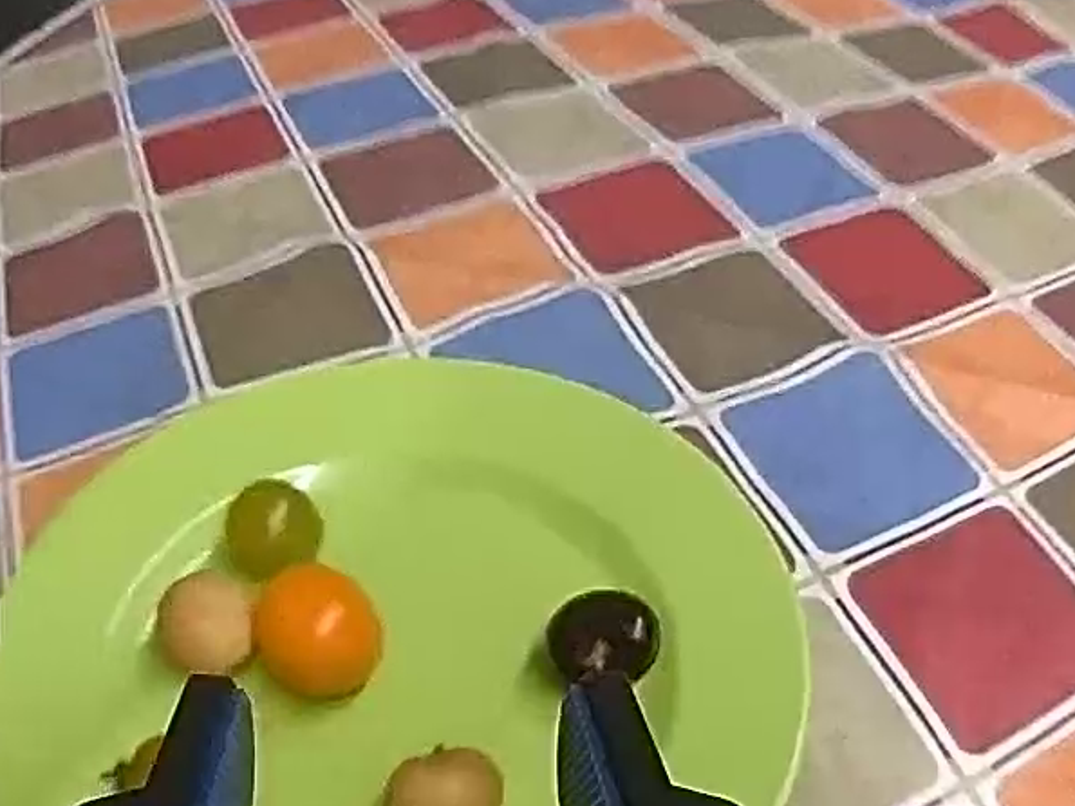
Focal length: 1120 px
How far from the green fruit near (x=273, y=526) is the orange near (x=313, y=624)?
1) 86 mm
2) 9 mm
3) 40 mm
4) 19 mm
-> 3
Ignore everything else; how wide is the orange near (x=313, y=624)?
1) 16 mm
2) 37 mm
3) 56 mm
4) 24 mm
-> 2
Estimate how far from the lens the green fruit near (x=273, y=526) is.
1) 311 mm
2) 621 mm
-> 1
